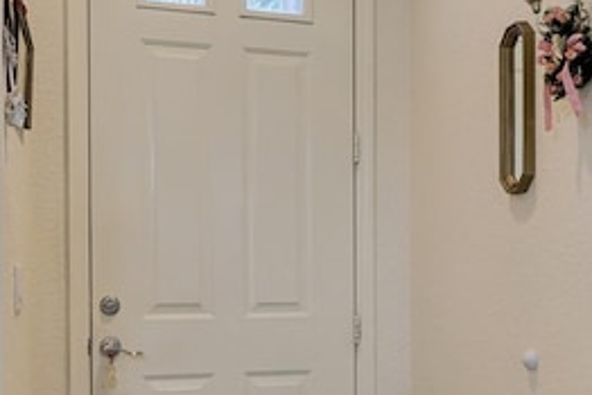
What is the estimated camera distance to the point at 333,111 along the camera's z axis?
2.71 metres

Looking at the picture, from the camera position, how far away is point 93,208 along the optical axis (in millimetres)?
2478

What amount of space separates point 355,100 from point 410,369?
95 cm

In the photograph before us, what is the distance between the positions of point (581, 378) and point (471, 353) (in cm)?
54

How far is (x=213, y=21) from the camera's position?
264cm

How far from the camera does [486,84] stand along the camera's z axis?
225 centimetres

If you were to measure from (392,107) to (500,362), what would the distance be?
1051 mm

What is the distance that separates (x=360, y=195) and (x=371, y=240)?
0.53 feet

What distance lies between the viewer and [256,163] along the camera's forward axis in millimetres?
2629

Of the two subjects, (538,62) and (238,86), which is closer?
(538,62)

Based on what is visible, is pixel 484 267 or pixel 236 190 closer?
pixel 484 267

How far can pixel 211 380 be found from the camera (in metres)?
2.52

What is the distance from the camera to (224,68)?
2630 millimetres

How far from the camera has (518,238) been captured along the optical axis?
80.3 inches

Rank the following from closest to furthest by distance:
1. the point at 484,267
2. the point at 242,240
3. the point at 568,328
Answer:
1. the point at 568,328
2. the point at 484,267
3. the point at 242,240

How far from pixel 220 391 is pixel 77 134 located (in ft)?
3.05

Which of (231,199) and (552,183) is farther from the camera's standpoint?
(231,199)

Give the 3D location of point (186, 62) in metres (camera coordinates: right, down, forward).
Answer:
(-0.35, -0.43, 2.61)

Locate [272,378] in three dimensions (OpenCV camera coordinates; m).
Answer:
(-0.08, 0.61, 2.58)

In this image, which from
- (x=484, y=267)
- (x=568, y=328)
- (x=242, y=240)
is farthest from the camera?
(x=242, y=240)

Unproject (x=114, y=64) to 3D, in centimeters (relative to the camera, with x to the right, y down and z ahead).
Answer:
(-57, -41, 254)

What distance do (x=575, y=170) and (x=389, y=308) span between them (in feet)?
3.39

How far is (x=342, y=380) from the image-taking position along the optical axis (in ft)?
8.64
